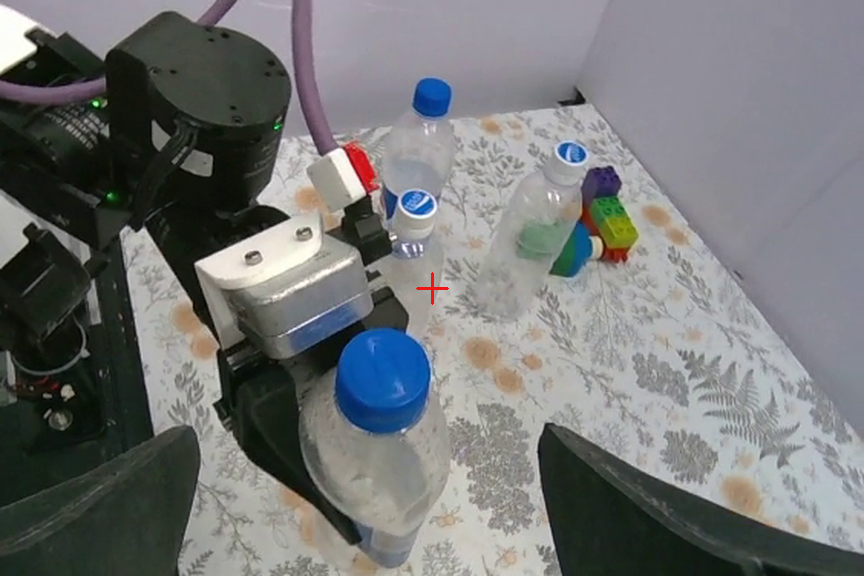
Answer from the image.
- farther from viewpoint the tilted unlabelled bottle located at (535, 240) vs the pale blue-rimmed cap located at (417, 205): tilted unlabelled bottle
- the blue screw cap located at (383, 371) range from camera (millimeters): 184
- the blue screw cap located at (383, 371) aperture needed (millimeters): 29
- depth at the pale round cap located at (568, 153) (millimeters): 496
